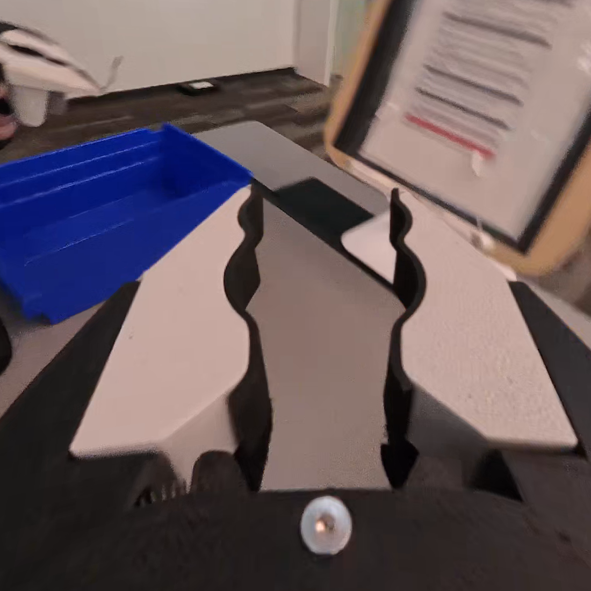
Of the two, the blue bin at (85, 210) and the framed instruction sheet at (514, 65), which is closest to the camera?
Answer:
the framed instruction sheet
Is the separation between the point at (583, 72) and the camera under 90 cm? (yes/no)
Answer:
yes
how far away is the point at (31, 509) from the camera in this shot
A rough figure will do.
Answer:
around 6 cm
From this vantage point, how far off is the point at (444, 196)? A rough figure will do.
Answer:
around 46 cm
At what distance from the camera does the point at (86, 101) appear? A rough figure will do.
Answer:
around 274 cm
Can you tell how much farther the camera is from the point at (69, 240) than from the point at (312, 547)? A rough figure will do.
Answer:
around 56 cm
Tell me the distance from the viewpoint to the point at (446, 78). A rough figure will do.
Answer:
around 43 cm
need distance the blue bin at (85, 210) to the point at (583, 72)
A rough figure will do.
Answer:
around 65 cm
